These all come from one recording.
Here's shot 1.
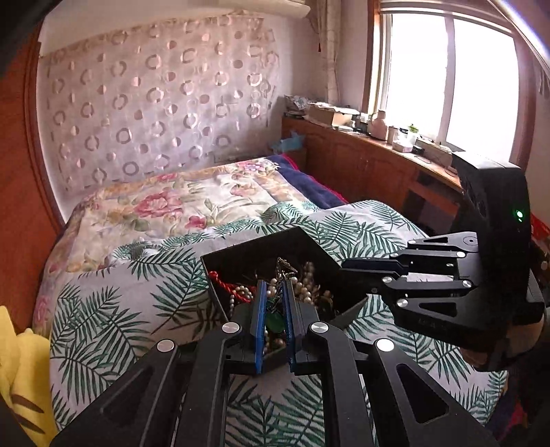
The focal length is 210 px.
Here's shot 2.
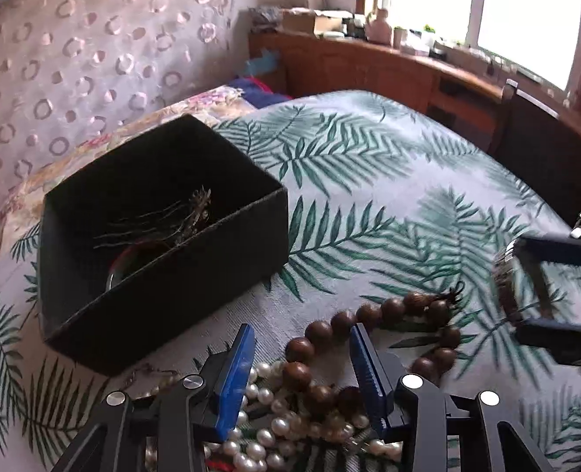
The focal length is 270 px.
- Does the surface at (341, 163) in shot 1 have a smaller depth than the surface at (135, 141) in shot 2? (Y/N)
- N.
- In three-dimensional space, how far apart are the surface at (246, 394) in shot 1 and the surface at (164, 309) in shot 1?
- About 13.8 cm.
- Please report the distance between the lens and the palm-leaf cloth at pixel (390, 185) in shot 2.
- About 20.7 cm.
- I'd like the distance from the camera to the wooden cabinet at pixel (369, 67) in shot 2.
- About 114.4 cm.
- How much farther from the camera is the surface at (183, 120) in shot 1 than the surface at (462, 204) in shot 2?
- 137.4 cm.
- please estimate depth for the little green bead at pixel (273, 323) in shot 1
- About 19.5 cm.
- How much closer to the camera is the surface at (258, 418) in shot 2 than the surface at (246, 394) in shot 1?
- 5.4 cm.
